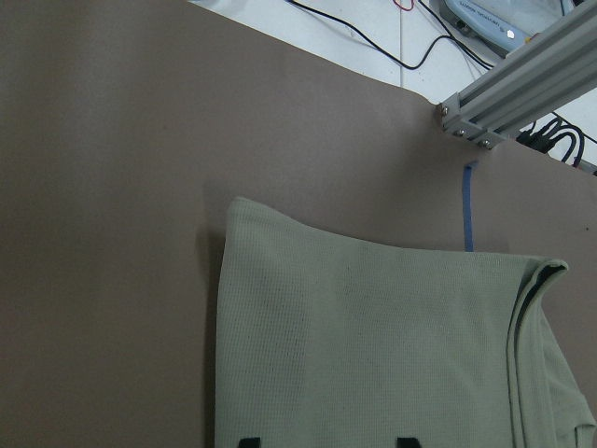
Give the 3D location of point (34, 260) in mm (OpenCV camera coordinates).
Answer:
(-146, 19, 239)

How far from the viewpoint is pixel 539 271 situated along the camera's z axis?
0.398 meters

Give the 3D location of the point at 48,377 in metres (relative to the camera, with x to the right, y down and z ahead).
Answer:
(-0.131, 0.079, 0.226)

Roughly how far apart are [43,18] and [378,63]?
408 mm

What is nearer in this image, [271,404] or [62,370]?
[62,370]

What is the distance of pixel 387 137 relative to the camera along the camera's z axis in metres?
0.390

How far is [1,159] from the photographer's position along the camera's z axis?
247 mm

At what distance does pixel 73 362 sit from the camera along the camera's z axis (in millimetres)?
232

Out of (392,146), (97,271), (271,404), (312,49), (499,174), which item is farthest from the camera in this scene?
(312,49)

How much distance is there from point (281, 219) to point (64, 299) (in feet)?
0.474

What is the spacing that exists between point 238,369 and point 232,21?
26.7 cm

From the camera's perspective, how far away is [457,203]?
40.6 centimetres

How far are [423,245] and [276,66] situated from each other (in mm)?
193

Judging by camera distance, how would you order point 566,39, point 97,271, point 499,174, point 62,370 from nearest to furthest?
point 62,370, point 97,271, point 566,39, point 499,174

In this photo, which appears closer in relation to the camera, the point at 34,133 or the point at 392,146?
the point at 34,133

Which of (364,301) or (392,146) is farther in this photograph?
(392,146)

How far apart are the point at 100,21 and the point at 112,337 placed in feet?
0.704

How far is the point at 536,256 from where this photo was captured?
43.5 cm

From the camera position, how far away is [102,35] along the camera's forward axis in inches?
11.69

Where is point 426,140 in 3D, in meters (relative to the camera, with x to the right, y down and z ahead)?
(0.121, -0.082, 0.411)

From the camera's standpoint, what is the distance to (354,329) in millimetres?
315

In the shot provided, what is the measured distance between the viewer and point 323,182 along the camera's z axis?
34.3 centimetres

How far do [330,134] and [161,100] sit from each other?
0.136 metres
